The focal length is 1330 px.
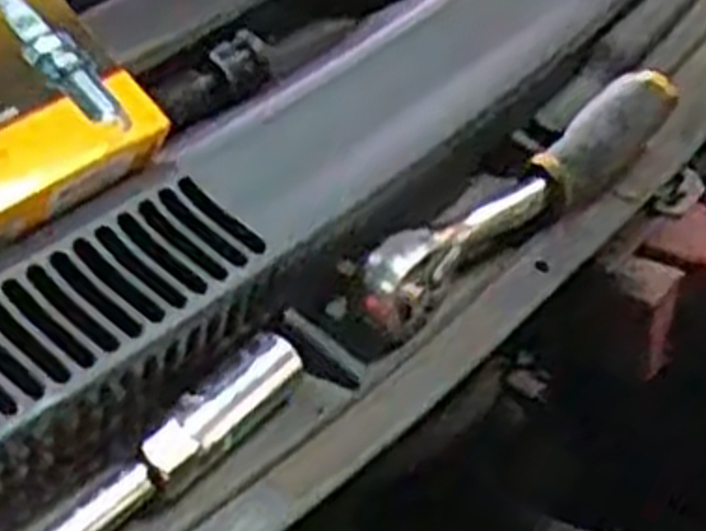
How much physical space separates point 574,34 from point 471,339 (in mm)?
181

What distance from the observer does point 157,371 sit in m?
0.388

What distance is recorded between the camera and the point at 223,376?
0.403m

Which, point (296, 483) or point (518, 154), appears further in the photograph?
point (518, 154)

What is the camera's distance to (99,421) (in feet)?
1.249

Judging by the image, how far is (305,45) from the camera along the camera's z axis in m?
0.575

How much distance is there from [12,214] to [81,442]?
0.233 feet

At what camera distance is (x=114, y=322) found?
382 millimetres

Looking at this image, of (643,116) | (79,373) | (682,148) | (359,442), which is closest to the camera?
(79,373)

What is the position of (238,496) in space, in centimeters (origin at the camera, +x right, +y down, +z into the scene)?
(-3.4, 6.8, 38.9)

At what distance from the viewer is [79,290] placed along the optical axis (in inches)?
15.17

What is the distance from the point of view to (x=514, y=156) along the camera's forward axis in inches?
21.42

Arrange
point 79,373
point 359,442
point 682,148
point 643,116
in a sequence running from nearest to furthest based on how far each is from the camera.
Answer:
point 79,373 < point 359,442 < point 643,116 < point 682,148

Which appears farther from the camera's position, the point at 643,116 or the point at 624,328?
the point at 624,328

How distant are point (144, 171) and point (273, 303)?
0.196 ft

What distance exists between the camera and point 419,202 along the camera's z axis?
507mm

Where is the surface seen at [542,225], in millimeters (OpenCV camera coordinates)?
(68, -14, 488)

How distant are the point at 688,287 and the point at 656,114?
0.088 metres

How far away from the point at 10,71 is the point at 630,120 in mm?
236

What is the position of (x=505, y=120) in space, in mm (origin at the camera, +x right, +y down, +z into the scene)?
(61, -58, 544)

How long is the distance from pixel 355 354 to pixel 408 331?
1.9 cm

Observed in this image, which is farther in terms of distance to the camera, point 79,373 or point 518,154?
point 518,154

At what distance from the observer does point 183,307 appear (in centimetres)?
39.3
